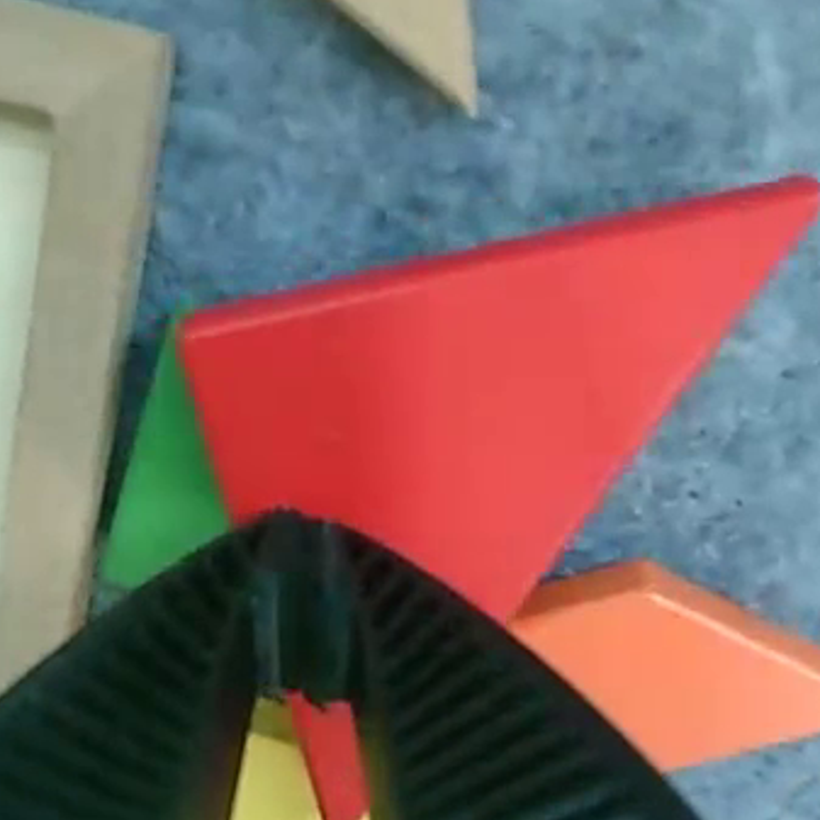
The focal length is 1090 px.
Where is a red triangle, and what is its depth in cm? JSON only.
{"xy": [444, 405], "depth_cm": 11.3}
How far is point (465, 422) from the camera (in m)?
0.113
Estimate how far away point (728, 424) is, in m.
0.130
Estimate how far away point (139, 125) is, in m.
0.113
